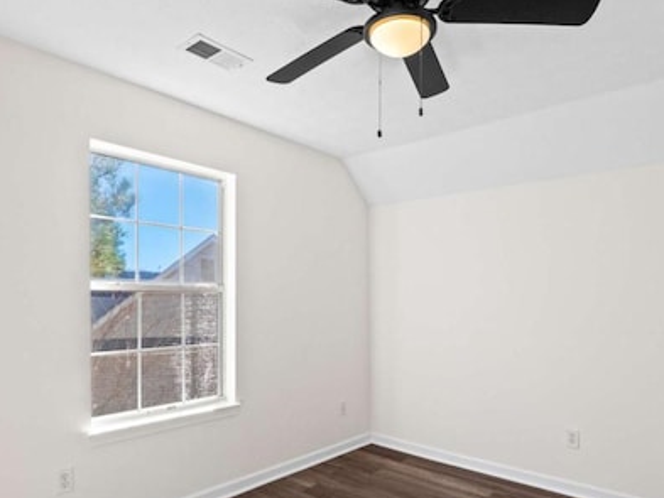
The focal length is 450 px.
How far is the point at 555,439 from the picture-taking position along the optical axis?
3.01 m

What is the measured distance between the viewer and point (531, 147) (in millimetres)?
3176

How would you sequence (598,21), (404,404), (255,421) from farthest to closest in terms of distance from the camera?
(404,404), (255,421), (598,21)

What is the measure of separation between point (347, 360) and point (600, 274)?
210 cm

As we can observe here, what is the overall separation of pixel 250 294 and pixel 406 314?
1447 millimetres

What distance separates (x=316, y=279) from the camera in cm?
375

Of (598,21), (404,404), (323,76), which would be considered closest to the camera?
(598,21)

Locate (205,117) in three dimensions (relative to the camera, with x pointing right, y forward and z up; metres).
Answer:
(-0.82, 3.14, 0.84)

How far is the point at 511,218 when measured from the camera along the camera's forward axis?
343cm

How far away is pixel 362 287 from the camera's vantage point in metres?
4.18

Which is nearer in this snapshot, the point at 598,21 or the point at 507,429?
the point at 598,21

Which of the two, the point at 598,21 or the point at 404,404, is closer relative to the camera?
the point at 598,21

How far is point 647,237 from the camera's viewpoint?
2.82 meters

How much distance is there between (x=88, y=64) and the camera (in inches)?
102

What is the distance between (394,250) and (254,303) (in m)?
1.45

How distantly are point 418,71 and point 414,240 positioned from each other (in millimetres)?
2084

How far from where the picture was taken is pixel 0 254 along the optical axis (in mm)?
2207

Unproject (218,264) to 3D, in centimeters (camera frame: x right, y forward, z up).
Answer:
(-79, 323, -13)

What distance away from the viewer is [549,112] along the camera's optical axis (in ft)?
9.81

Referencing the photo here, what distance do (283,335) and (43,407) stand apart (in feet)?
5.32

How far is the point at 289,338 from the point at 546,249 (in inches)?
79.9

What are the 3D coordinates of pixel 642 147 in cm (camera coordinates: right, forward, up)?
(194, 284, 61)

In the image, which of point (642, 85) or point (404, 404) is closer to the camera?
point (642, 85)
